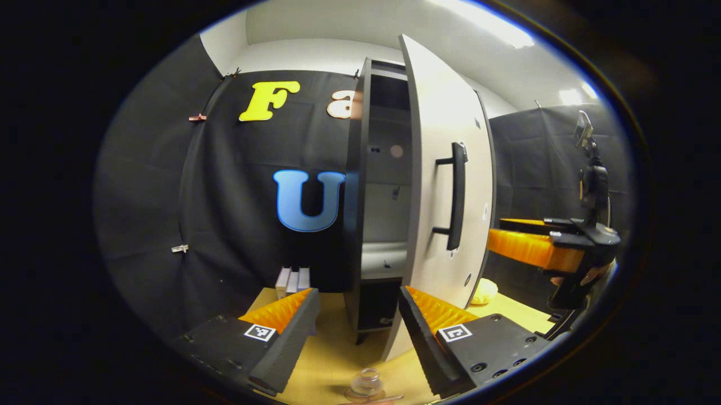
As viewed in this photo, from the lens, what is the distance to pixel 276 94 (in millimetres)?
698

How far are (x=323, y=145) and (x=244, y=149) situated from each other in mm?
370

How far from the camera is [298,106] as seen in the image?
0.732 metres

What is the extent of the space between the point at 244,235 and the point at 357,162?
0.648 m

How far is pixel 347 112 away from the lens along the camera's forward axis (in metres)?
0.802

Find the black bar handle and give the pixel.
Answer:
(456, 197)

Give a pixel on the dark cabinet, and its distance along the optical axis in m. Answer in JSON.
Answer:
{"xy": [360, 185], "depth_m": 0.341}

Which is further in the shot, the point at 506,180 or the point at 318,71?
the point at 506,180

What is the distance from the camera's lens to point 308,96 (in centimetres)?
74.6

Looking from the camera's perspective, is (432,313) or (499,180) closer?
(432,313)

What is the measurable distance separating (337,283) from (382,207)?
0.476 metres

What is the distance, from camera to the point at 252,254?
0.686 meters

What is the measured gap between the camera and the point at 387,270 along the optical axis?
1.235ft

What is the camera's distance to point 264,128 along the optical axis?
2.260 feet

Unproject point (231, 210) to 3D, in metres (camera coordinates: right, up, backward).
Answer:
(-0.561, -0.026, -0.657)

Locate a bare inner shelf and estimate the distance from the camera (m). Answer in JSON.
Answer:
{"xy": [383, 261], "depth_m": 0.435}

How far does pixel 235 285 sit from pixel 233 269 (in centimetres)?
11.0

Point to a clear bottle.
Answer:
[366, 385]

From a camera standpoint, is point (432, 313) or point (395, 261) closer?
point (432, 313)

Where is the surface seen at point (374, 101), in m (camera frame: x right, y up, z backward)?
(0.061, 0.439, -0.568)

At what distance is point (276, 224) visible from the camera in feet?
2.334

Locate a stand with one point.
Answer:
[591,169]
